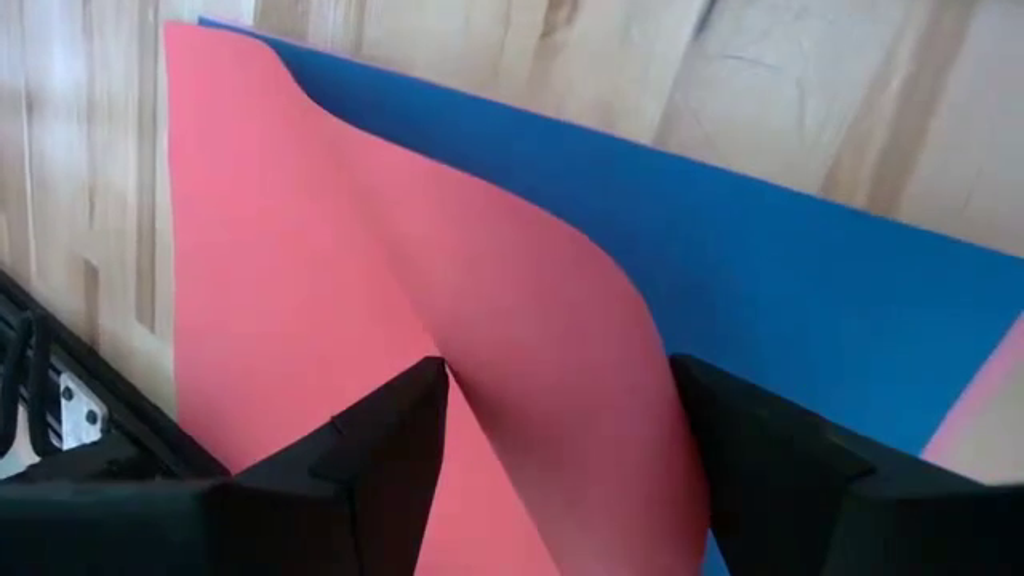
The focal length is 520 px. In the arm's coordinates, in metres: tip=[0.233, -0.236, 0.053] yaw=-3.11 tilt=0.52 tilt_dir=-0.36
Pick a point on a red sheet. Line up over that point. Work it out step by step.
Red sheet: at (560, 368)
Where the gripper would land: (563, 382)
Offset right in the picture ~ 0.000 m
Offset up in the picture ~ 0.004 m
Picture right, in the arm's axes = (cos(yaw), sin(yaw)) = (cos(-3.11), sin(-3.11)) = (-1.000, -0.032)
Picture up, in the arm's axes = (-sin(yaw), cos(yaw)) = (0.032, -1.000)
Move = offset right * picture right + offset up * picture up = 0.000 * (-1.000, -0.032) + 0.004 * (0.032, -1.000) = (0.000, -0.004) m
New position = tip + move = (0.233, -0.236) + (0.000, -0.004) = (0.233, -0.240) m
Length of the move = sqrt(0.000**2 + (-0.004)**2) = 0.004 m
Lined up already (within 0.02 m)? 0.004 < 0.02, so yes
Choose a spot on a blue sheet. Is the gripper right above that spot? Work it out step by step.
Blue sheet: at (800, 272)
Where the gripper would land: (563, 382)
Offset right in the picture ~ 0.043 m
Offset up in the picture ~ 0.021 m
Picture right, in the arm's axes = (cos(yaw), sin(yaw)) = (cos(-3.11), sin(-3.11)) = (-1.000, -0.032)
Picture up, in the arm's axes = (-sin(yaw), cos(yaw)) = (0.032, -1.000)
Move = offset right * picture right + offset up * picture up = 0.043 * (-1.000, -0.032) + 0.021 * (0.032, -1.000) = (-0.042, -0.022) m
New position = tip + move = (0.233, -0.236) + (-0.042, -0.022) = (0.191, -0.258) m
Length of the move = sqrt((-0.042)**2 + (-0.022)**2) = 0.047 m
Lined up (within 0.02 m)? 0.047 >= 0.02, so no
